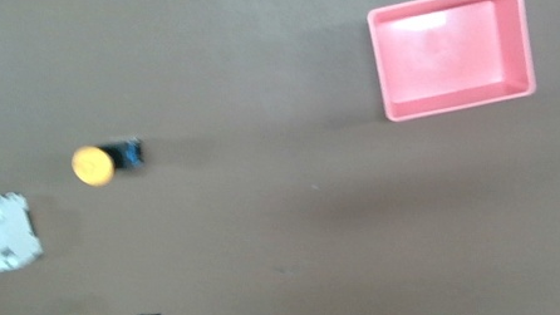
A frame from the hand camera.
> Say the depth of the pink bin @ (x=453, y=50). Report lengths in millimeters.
529 mm
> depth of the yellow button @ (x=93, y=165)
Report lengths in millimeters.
489 mm
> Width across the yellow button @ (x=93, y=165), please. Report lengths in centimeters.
4.4 cm
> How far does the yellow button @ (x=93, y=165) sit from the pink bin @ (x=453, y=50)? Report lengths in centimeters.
39.5 cm
